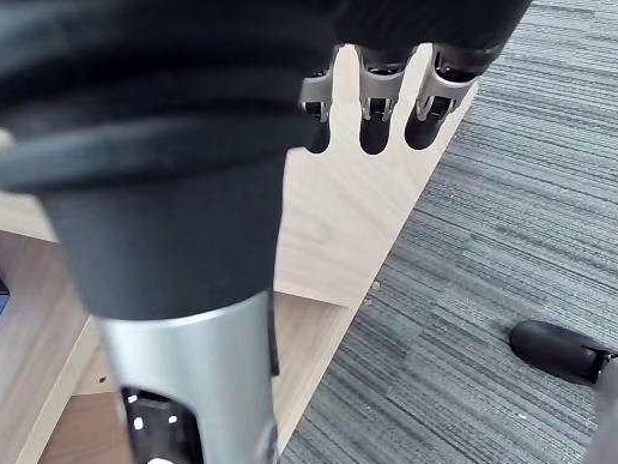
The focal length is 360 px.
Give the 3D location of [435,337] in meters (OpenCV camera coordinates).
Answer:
(0.213, 0.178, 0.600)

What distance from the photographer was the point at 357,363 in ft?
2.144

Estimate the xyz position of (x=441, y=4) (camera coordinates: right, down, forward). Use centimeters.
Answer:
(2.6, -4.4, 7.0)

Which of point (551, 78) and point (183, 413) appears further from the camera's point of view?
point (551, 78)

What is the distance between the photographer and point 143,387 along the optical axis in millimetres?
61

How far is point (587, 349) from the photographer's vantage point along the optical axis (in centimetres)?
48.2

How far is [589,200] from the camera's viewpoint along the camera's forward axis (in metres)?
0.538

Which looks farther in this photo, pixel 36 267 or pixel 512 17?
pixel 36 267

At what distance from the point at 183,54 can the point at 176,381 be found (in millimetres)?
50

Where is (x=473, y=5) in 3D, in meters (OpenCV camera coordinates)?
(0.033, -0.046, 0.071)

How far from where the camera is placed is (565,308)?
20.47 inches

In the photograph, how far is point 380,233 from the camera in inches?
22.97

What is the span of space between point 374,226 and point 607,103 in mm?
425

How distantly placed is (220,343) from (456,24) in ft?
0.269

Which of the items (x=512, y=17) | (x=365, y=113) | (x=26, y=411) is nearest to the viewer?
(x=512, y=17)

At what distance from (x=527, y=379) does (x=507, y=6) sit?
0.594 metres

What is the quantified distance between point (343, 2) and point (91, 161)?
4.8 cm

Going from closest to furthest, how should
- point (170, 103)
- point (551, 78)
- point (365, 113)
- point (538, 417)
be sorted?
point (170, 103) < point (365, 113) < point (538, 417) < point (551, 78)

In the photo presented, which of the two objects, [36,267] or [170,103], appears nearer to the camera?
[170,103]

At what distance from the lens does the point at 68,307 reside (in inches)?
12.23

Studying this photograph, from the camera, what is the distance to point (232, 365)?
0.065m

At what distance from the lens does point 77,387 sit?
31.9 centimetres

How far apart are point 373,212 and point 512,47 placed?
1.456 ft
